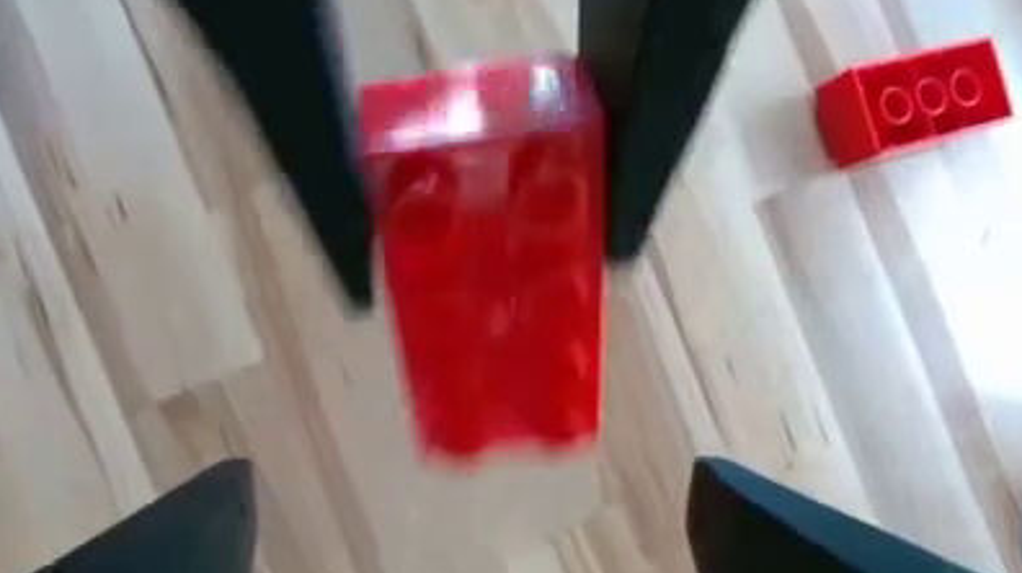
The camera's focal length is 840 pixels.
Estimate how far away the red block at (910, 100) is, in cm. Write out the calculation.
Real size ≈ 7.3 cm
Edges: (818, 127), (1000, 75)
Apparent size = √((1000 - 818)² + (127 - 75)²) = 189 px
Depth = focal length · real size / apparent size = 840 · 7.3 / 189 = 32.4 cm
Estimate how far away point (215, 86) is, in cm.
25.6
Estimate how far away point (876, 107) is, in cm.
29.4
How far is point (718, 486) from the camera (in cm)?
9.7
